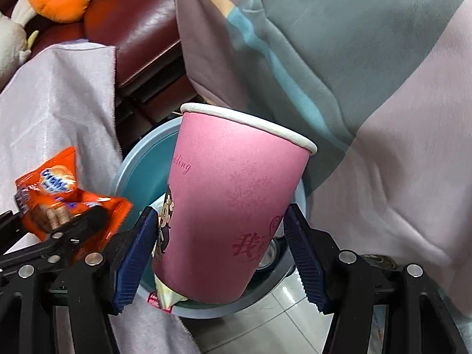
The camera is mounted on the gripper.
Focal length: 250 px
the paper cup grip opening: 5.2 cm
direct distance the paper cup near x=229, y=206–the blanket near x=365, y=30: 9.8 cm
